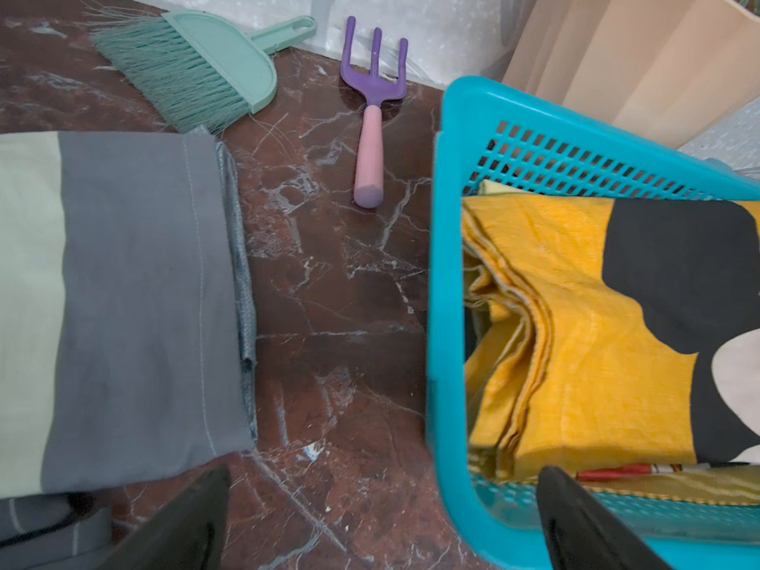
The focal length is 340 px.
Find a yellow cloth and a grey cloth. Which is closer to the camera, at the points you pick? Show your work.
Yellow cloth: at (554, 406), depth ≈ 21.0 cm
Grey cloth: at (150, 408), depth ≈ 18.3 cm
Depths: 18.3 < 21.0
Closer to the camera: grey cloth
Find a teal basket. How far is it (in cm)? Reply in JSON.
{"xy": [510, 139], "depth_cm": 25.0}
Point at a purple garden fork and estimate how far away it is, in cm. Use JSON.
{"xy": [380, 91], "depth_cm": 34.4}
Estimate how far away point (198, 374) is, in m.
0.192
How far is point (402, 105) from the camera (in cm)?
36.0
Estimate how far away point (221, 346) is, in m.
0.197
